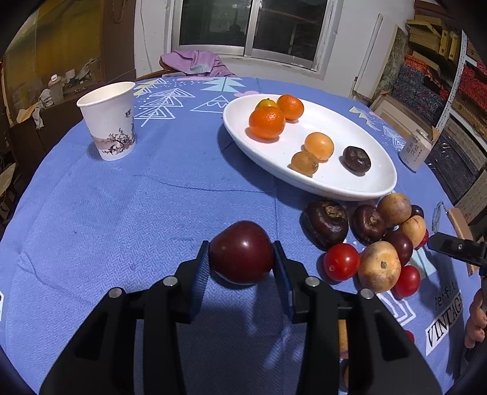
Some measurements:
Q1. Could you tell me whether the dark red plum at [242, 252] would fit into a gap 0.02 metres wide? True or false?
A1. false

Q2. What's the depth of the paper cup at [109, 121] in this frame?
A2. 15.1 centimetres

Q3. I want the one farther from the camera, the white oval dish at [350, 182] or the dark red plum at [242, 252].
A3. the white oval dish

